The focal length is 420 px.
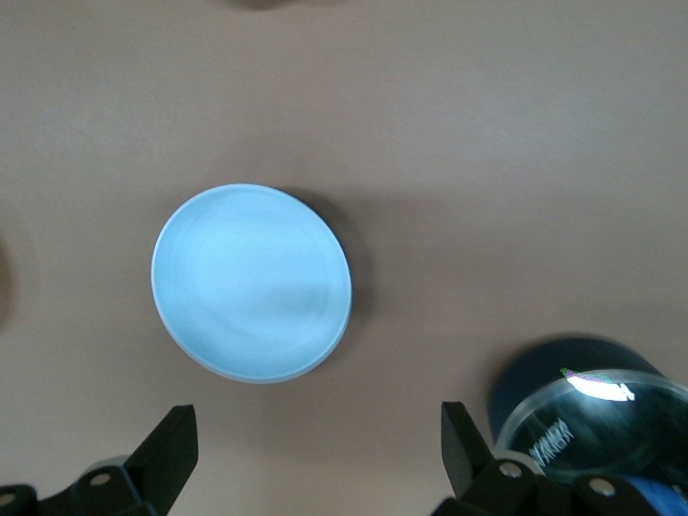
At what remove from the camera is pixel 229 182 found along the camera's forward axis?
0.409 metres

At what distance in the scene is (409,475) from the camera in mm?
444

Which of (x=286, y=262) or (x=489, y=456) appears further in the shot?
(x=286, y=262)

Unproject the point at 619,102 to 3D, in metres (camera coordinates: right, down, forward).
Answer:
(0.218, -0.126, 0.329)

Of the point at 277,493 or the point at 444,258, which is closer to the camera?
the point at 444,258

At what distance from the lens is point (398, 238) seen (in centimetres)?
38.9

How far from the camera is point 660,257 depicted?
0.349 m

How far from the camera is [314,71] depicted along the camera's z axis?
0.369 m

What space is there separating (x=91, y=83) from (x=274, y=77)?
7.56 inches

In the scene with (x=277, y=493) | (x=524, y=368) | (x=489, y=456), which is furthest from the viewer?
(x=277, y=493)

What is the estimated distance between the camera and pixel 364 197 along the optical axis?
38.7 cm

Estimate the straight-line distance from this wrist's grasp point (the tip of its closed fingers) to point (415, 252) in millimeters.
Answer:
246

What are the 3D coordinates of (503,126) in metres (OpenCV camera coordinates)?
(0.132, -0.113, 0.349)

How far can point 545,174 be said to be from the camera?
352 millimetres

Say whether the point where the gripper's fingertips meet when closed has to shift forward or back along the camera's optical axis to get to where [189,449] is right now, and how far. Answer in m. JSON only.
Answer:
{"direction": "back", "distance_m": 0.021}

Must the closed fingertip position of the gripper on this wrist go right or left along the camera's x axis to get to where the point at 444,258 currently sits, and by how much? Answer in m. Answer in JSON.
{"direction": "right", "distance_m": 0.101}

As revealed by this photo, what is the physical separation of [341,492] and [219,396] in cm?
17.5

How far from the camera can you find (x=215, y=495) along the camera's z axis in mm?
501

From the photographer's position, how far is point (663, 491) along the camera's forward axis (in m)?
0.280

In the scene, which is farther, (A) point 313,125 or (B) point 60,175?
(B) point 60,175

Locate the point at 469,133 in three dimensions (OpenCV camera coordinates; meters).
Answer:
(0.105, -0.108, 0.356)

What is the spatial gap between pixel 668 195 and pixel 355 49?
28.7 centimetres

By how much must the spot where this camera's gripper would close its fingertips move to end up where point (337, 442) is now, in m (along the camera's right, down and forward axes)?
(0.000, 0.139, 0.288)

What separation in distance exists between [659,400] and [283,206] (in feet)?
1.084

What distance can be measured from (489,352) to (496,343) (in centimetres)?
1.1

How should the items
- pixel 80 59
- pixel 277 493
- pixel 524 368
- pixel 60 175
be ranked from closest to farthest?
1. pixel 524 368
2. pixel 80 59
3. pixel 60 175
4. pixel 277 493
